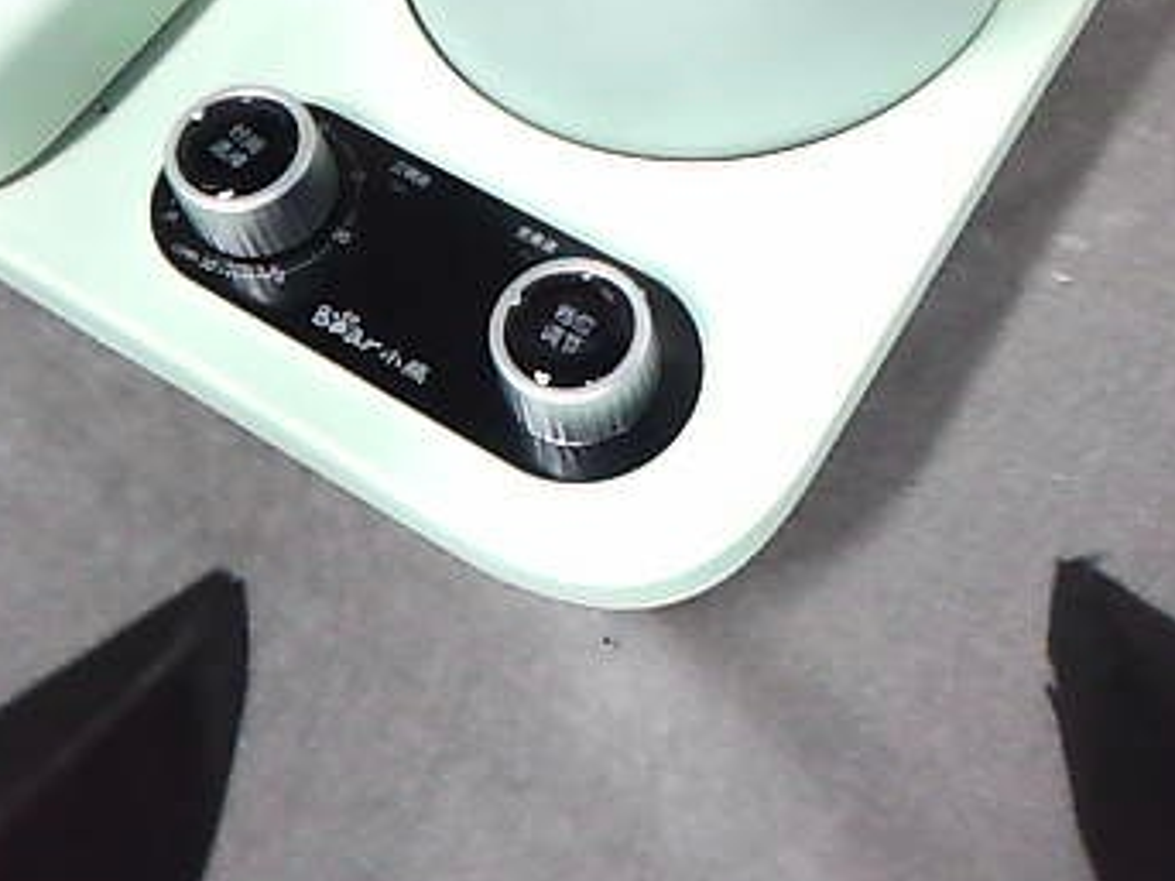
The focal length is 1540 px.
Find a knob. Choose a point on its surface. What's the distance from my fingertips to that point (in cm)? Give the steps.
Where the fingertips would meet: pixel (653, 619), depth ≈ 12.3 cm
Knob: pixel (570, 320), depth ≈ 30.6 cm
Forward = object depth - fingertip depth = 30.6 - 12.3 = 18.3 cm
Right of the fingertips ≈ -1.5 cm
Down from the fingertips ≈ -1.5 cm
Distance = sqrt(forward^2 + right^2 + down^2) = sqrt(18.3^2 + (-1.5)^2 + (-1.5)^2) = 18.4 cm
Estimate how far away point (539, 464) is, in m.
0.311
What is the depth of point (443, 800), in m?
0.336
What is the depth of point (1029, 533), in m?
0.356
